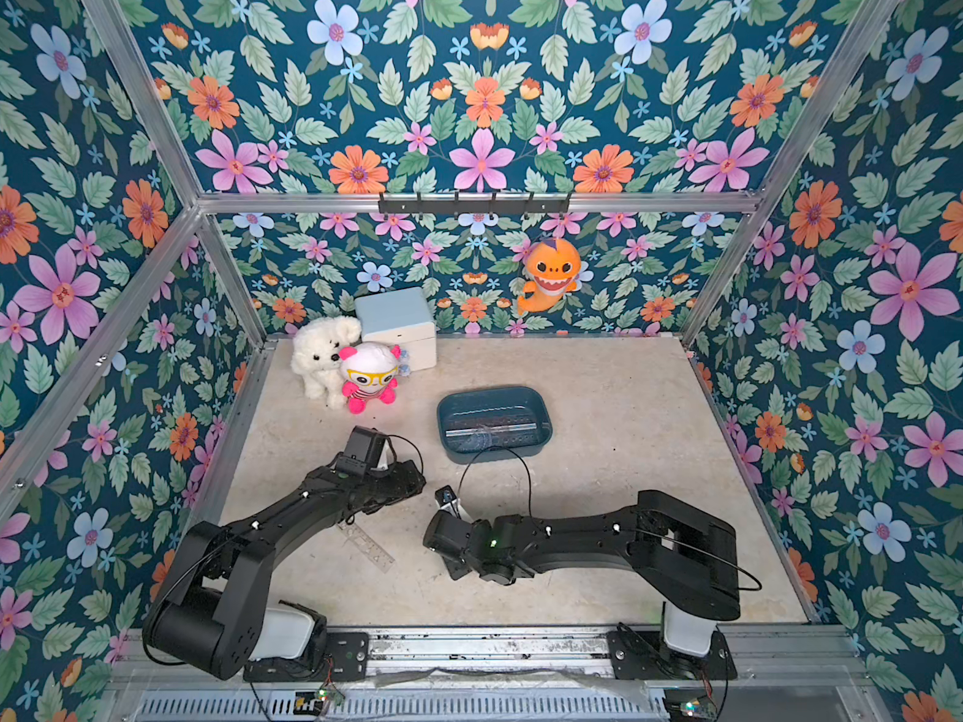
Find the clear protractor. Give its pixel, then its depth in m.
(484, 442), 1.007 m
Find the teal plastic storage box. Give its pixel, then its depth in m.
(479, 424), 1.041 m
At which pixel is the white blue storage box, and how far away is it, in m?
(403, 319), 1.045 m
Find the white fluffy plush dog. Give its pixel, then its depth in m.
(318, 344), 0.950 m
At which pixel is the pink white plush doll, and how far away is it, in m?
(372, 368), 0.957 m
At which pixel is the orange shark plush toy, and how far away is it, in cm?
(553, 264), 98.3 cm
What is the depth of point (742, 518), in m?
0.905
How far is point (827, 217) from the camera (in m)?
0.812
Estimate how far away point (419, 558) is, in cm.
86.5
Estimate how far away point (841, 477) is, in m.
0.794
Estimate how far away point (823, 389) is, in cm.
82.6
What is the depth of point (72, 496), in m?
0.681
